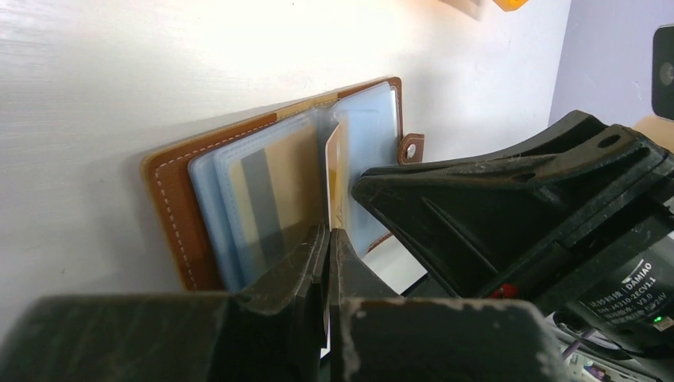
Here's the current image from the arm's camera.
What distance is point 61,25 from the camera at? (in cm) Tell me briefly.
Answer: Looks like 8.9 cm.
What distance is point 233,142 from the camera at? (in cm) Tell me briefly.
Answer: Looks like 12.4 cm.
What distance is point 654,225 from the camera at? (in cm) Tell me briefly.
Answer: Looks like 12.9 cm.
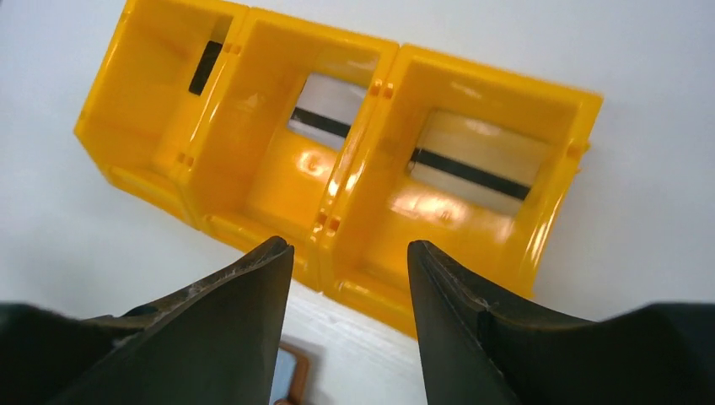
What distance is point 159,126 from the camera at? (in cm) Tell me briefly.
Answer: Looks like 35.9 cm.
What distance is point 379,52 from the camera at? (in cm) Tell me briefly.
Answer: Looks like 23.4 cm.
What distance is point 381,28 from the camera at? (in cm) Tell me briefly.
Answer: Looks like 32.0 cm.
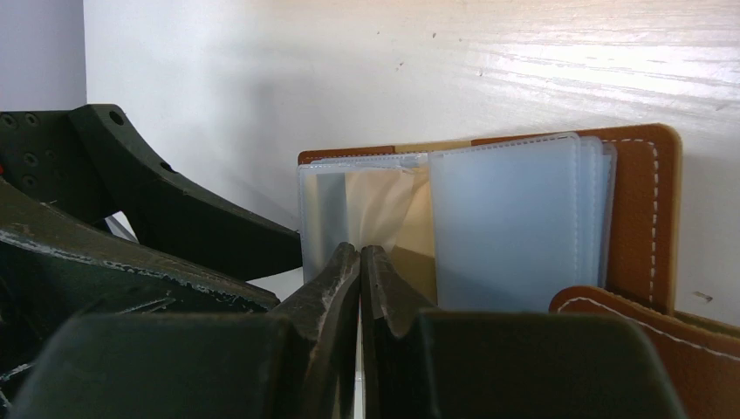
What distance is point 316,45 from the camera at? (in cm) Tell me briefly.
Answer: Looks like 18.8 cm.
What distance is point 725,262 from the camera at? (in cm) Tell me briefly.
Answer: Looks like 9.8 cm.
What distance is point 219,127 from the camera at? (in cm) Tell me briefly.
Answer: Looks like 25.7 cm.
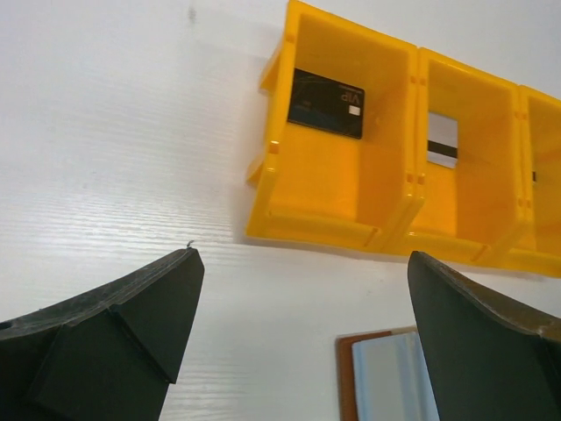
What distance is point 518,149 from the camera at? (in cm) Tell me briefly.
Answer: Looks like 33.9 cm.
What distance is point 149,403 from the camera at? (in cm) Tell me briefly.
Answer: Looks like 10.8 cm.
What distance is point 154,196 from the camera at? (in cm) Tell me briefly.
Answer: Looks like 31.3 cm.
